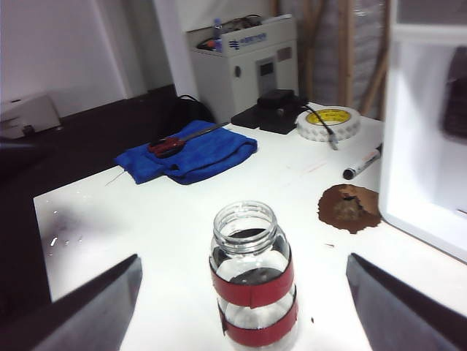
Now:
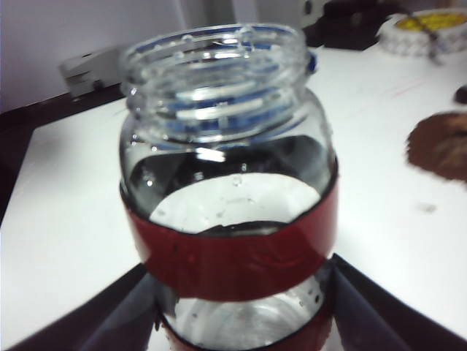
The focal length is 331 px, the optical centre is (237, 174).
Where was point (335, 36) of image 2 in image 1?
[267, 122]
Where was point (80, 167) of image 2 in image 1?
[94, 232]
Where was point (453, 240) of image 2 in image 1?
[341, 262]
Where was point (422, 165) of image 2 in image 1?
[326, 220]
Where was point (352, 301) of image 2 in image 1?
on the gripper
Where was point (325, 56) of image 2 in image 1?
[261, 137]
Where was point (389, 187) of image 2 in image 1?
[309, 235]
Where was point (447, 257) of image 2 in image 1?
[339, 271]
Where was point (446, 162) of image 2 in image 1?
[340, 216]
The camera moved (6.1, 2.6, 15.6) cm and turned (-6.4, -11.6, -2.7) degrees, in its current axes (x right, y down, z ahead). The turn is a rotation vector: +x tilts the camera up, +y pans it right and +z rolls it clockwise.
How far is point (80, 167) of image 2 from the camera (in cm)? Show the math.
In image 1: (94, 232)
Lens distortion: small
With the camera's turn undone = (94, 232) rotated by (6.4, 11.6, 2.7) degrees = (168, 187)
Disparity in x = 168 - 80 = 88 px
Pixels from centre = 168 - 237 = -69 px
Depth = (focal length * move right - pixels from centre * move ahead) / disparity = (331 * 6.1 - (-69) * 15.6) / 88 = (2019.1 - (-1076.4)) / 88 = 3095.5 / 88 = 35.2 cm
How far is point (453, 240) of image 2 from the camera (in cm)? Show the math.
In image 1: (341, 262)
Lens distortion: small
With the camera's turn undone = (341, 262) rotated by (6.4, 11.6, 2.7) degrees = (413, 236)
Disparity in x = 413 - 453 = -40 px
Pixels from centre = 413 - 237 = 176 px
Depth = (focal length * move right - pixels from centre * move ahead) / disparity = (331 * 6.1 - 176 * 15.6) / (-40) = (2019.1 - 2745.6) / (-40) = -726.5 / (-40) = 18.2 cm
